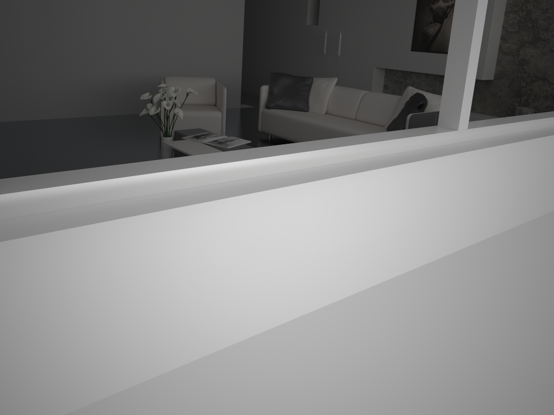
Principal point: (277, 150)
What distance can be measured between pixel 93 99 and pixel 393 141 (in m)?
5.76

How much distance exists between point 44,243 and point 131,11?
5.95 metres

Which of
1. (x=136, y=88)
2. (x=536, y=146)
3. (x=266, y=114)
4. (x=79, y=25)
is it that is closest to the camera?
(x=536, y=146)

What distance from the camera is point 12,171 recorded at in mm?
4172

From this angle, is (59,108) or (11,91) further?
(59,108)

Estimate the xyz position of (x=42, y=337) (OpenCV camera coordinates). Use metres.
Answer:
(-0.75, 0.60, 1.53)

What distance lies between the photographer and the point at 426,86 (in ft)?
23.9

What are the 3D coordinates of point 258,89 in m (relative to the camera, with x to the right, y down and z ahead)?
(-0.40, -1.30, 10.22)

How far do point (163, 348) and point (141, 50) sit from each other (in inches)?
230

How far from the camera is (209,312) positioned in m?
1.93

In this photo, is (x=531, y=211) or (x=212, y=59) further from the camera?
(x=212, y=59)

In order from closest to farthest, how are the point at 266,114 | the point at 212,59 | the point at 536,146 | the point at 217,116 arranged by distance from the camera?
the point at 536,146, the point at 217,116, the point at 266,114, the point at 212,59

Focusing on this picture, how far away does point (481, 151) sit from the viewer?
3021mm

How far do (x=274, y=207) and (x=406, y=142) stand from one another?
0.61 meters

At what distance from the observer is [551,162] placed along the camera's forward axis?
3.76m

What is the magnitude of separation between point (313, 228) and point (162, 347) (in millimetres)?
818

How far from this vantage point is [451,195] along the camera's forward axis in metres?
2.92

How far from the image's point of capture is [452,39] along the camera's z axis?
7.14 ft

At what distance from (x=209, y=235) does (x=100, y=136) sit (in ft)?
13.8

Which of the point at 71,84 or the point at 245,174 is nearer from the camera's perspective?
the point at 245,174

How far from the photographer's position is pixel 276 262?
2110 mm

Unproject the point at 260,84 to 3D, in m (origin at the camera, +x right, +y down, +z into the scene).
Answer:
(-0.35, -1.41, 10.14)

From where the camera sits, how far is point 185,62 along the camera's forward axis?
24.6 ft
